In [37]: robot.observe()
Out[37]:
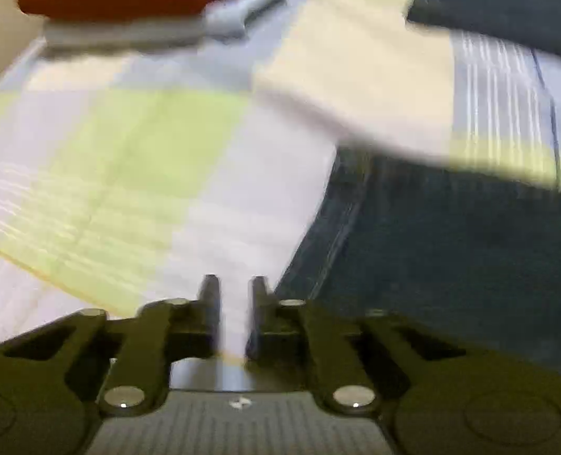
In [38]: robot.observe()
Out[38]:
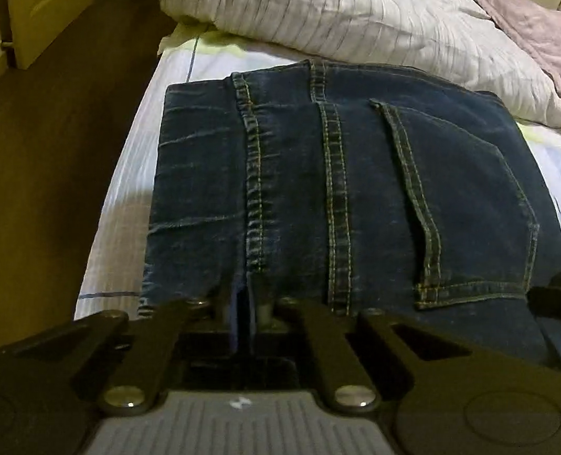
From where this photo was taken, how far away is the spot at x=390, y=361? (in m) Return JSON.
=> {"result_m": 0.077}
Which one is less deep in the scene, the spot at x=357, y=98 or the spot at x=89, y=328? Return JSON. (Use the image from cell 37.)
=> {"result": "spot at x=89, y=328"}
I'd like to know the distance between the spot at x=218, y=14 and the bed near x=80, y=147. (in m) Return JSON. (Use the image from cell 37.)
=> {"result_m": 0.160}
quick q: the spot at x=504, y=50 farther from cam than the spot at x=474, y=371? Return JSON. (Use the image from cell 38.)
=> {"result": true}
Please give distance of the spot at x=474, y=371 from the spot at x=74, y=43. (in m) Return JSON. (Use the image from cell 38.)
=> {"result_m": 1.602}
